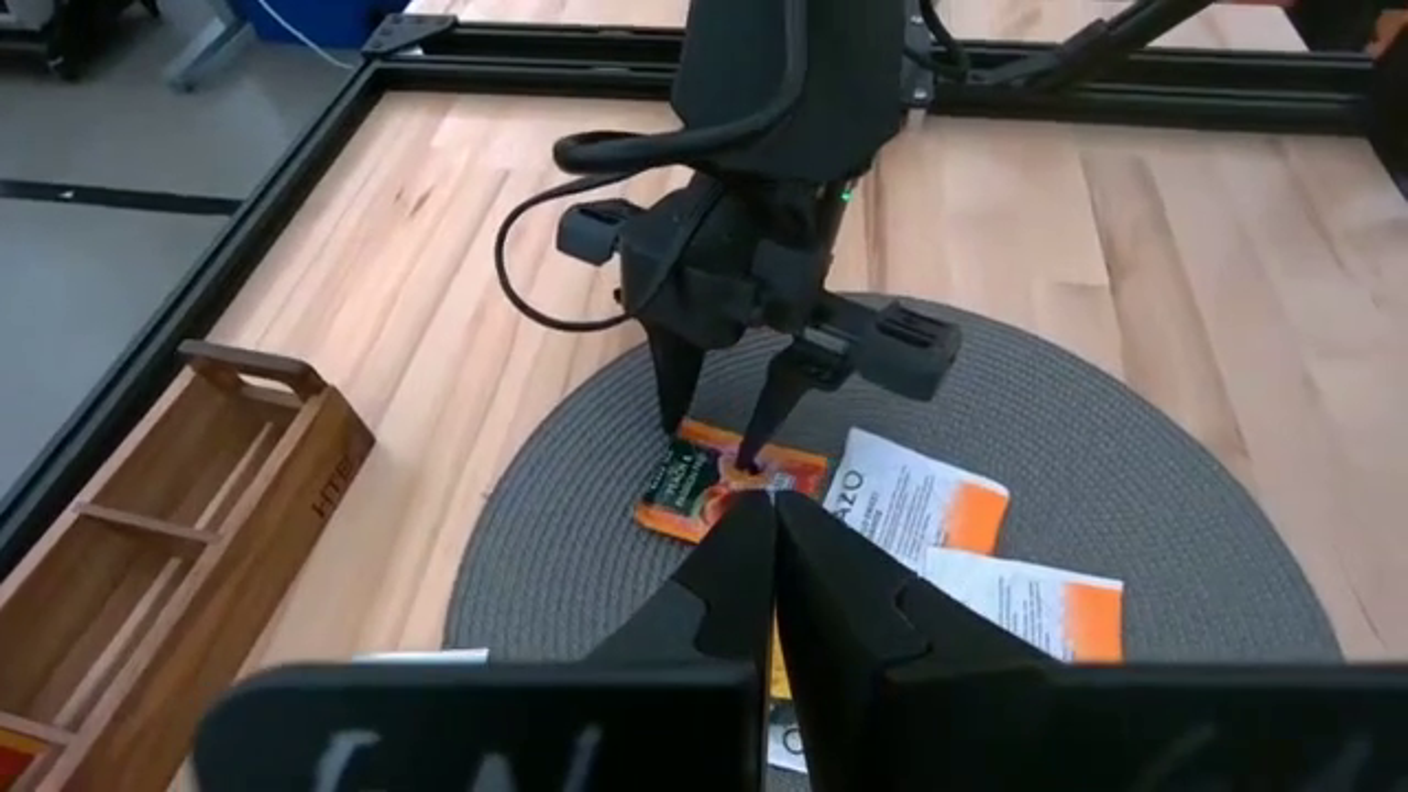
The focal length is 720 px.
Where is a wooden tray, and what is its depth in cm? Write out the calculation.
Pixel: (148, 584)
Edges: (59, 518), (254, 639)
Apparent size = √((254 - 59)² + (639 - 518)²) = 229 px
True size ≈ 9.1 cm
Distance from the camera = focal length × true size / apparent size = 720 × 9.1 / 229 = 28.6 cm
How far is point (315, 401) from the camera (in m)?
0.326
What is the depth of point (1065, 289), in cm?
41.1
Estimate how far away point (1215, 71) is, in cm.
50.5
